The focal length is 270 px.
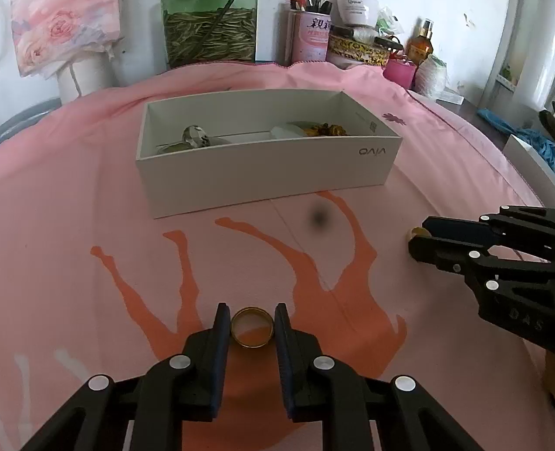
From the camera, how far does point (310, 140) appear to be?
0.158 meters

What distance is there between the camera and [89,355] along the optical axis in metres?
0.098

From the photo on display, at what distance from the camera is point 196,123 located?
0.702 ft

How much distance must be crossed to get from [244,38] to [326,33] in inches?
5.32

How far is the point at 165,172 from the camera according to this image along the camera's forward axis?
140mm

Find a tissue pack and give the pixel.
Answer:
(59, 13)

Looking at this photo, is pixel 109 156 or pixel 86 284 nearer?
pixel 86 284

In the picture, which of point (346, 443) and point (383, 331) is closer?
point (346, 443)

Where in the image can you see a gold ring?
(251, 343)

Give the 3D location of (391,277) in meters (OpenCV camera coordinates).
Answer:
(0.071, 0.031, 0.152)

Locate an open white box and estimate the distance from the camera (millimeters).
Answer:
[264,179], 169 millimeters

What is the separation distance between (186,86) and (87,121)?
115 millimetres

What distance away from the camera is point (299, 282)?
0.143 meters

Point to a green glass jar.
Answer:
(205, 25)

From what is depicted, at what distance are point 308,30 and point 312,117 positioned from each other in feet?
0.631

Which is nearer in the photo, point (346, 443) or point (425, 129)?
point (346, 443)

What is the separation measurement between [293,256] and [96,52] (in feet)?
0.985

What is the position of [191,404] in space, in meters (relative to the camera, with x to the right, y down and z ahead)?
(-0.023, 0.050, 0.060)

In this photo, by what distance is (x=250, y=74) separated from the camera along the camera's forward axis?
0.967ft

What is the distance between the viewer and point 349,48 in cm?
33.2

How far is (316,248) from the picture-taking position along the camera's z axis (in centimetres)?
16.0
